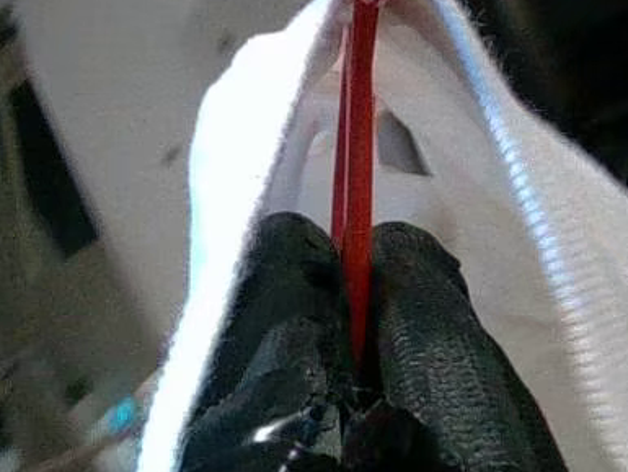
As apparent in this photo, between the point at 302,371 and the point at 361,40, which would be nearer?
the point at 302,371

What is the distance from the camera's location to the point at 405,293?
0.074 meters

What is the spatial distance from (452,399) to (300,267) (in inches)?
0.87

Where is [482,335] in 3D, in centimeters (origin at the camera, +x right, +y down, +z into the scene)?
(1.7, 1.0, 7.0)

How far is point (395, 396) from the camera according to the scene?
0.070 meters

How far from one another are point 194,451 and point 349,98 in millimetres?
48

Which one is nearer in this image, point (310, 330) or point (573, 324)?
point (310, 330)

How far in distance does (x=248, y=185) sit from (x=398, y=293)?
0.94 inches

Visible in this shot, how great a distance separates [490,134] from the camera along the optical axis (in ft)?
0.333

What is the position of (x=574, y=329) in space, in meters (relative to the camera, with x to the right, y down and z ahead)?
(0.036, 0.013, 0.094)

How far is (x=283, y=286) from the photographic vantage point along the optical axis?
7.2 cm

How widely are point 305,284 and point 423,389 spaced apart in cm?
1.6

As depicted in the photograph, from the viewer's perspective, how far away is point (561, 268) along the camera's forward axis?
9.3 cm

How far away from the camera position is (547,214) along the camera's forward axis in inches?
3.65

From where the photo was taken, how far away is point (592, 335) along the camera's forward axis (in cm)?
9.3

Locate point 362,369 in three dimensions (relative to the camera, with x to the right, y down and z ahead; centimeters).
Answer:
(0.6, 1.6, 7.9)

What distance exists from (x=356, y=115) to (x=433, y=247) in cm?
2.0

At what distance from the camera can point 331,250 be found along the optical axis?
0.083m

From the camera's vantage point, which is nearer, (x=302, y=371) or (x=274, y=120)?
(x=302, y=371)

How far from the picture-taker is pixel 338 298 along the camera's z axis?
75 millimetres
